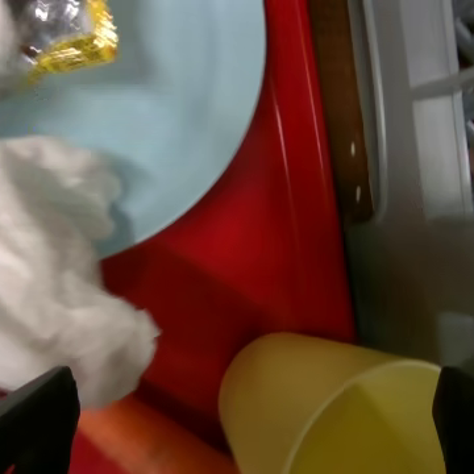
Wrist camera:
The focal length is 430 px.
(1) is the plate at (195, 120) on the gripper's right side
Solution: No.
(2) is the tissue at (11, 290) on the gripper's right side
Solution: No.
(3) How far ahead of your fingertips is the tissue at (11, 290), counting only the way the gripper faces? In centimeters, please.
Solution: 3 centimeters.
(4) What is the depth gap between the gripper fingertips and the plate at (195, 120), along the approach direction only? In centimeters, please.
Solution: 11 centimeters.
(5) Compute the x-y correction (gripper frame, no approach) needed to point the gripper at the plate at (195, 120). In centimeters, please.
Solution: Left 3 centimeters and up 4 centimeters.
